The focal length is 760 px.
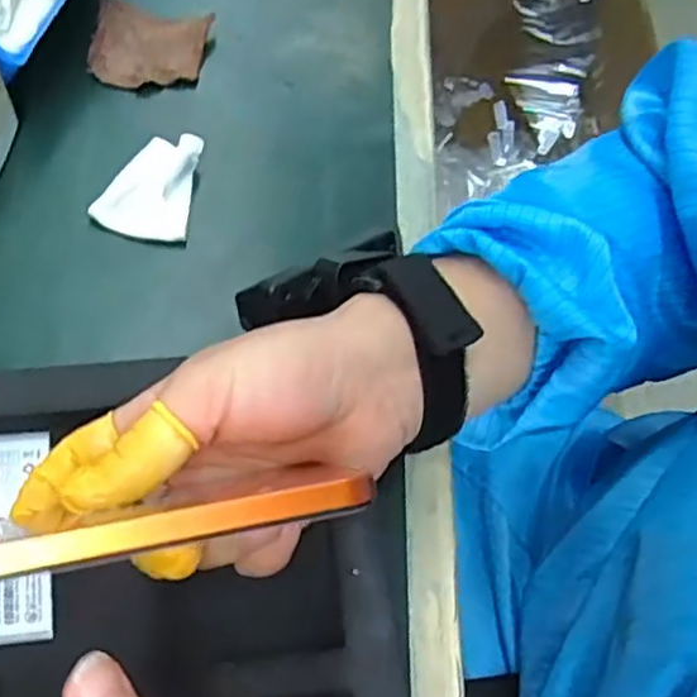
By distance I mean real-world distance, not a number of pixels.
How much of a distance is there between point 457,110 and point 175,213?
2.300ft

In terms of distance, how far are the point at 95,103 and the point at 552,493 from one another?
32.3 centimetres

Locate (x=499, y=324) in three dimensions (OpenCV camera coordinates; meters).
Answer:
(0.055, -0.008, 0.293)

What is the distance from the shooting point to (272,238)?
36.5 cm

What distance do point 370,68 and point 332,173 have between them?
0.259 feet

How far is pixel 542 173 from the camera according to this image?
345 mm

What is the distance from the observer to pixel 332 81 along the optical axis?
1.355ft

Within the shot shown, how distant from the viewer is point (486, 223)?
0.31 m

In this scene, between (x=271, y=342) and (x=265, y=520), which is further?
(x=271, y=342)

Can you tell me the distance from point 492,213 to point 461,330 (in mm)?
62

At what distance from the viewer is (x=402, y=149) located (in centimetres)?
40.2

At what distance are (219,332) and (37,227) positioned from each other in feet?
0.33

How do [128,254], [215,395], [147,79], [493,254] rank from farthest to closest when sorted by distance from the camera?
[147,79]
[128,254]
[493,254]
[215,395]

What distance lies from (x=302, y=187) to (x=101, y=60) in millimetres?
127

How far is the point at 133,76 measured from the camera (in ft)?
1.31

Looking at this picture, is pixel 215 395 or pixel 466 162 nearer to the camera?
pixel 215 395

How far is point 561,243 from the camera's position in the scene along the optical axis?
29.8 cm

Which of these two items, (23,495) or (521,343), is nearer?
(23,495)

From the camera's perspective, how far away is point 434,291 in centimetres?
27.4

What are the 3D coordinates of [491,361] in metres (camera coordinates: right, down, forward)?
(0.054, 0.006, 0.297)

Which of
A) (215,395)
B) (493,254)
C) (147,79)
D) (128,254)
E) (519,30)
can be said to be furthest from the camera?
(519,30)

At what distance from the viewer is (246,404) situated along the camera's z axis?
0.773 feet

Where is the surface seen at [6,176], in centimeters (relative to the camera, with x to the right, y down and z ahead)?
(-16.4, -8.2, 36.0)
